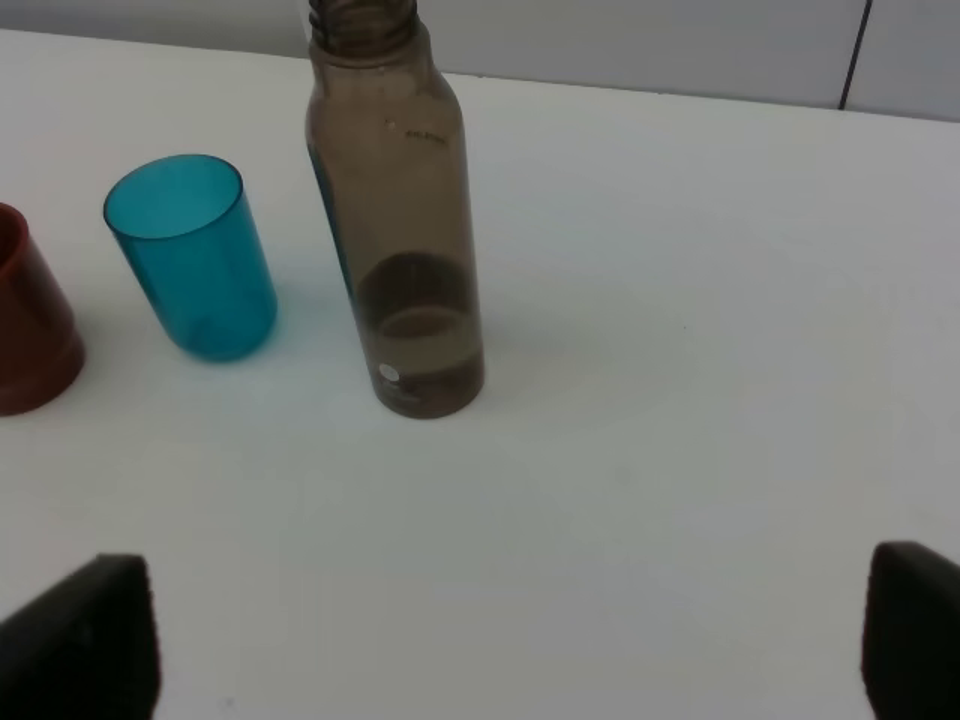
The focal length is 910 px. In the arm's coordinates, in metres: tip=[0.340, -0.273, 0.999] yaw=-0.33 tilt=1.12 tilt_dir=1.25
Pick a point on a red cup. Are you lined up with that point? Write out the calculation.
Red cup: pixel (41, 345)
Spot straight below the gripper: below the image
Error right in the image ≈ -0.216 m
Error up in the image ≈ 0.256 m
Image right, in the arm's axes = (cos(yaw), sin(yaw)) = (cos(-0.33), sin(-0.33)) = (0.946, -0.324)
Image up, in the arm's axes = (-sin(yaw), cos(yaw)) = (0.324, 0.946)
Move = error right · image right + error up · image up = -0.216 · (0.946, -0.324) + 0.256 · (0.324, 0.946) = (-0.121, 0.312) m
New position = tip + move = (0.340, -0.273) + (-0.121, 0.312) = (0.219, 0.039) m
Distance to move = √((-0.121)² + 0.312²) = 0.335 m
Lined up (within 0.02 m)? 0.335 ≥ 0.02, so no
